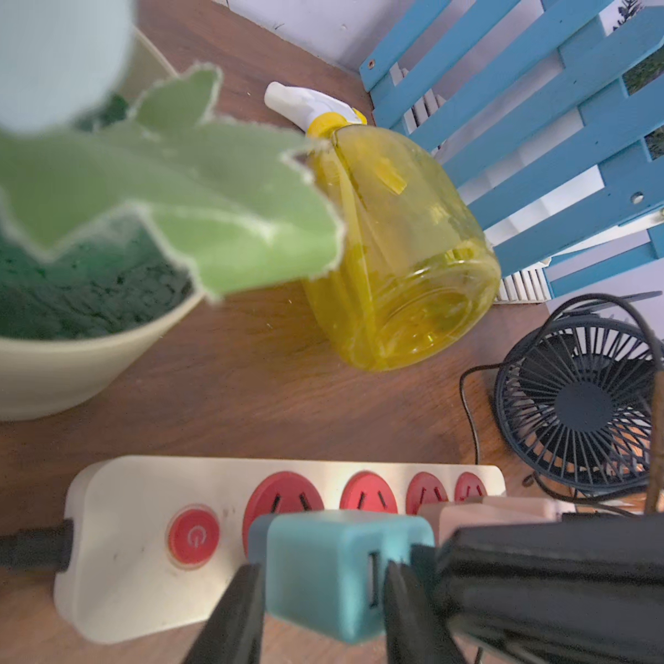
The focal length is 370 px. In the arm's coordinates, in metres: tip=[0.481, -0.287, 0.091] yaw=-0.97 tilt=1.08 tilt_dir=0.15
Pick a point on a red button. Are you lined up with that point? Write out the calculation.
Red button: at (194, 537)
Where the gripper would land if lowered straight down: (267, 560)
Offset right in the picture ≈ -0.014 m
Offset up in the picture ≈ 0.006 m
Picture right, in the arm's axes = (cos(yaw), sin(yaw)) = (cos(-0.97), sin(-0.97)) = (0.565, -0.825)
Picture up, in the arm's axes = (-sin(yaw), cos(yaw)) = (0.825, 0.565)
Move = offset right · picture right + offset up · picture up = -0.014 · (0.565, -0.825) + 0.006 · (0.825, 0.565) = (-0.003, 0.015) m
Goal = tip + move = (0.481, -0.287) + (-0.003, 0.015) = (0.478, -0.272) m
Length of the move = √((-0.003)² + 0.015²) = 0.015 m
Lined up (within 0.02 m)? 0.015 < 0.02, so yes
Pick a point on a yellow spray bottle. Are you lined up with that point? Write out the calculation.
Yellow spray bottle: at (408, 275)
Where the gripper would land if lowered straight down: (267, 560)
Offset right in the picture ≈ 0.054 m
Offset up in the picture ≈ 0.109 m
Picture right, in the arm's axes = (cos(yaw), sin(yaw)) = (cos(-0.97), sin(-0.97)) = (0.565, -0.825)
Picture up, in the arm's axes = (-sin(yaw), cos(yaw)) = (0.825, 0.565)
Move = offset right · picture right + offset up · picture up = 0.054 · (0.565, -0.825) + 0.109 · (0.825, 0.565) = (0.120, 0.017) m
Goal = tip + move = (0.481, -0.287) + (0.120, 0.017) = (0.601, -0.270) m
Length of the move = √(0.120² + 0.017²) = 0.121 m
Lined up (within 0.02 m)? 0.121 ≥ 0.02, so no
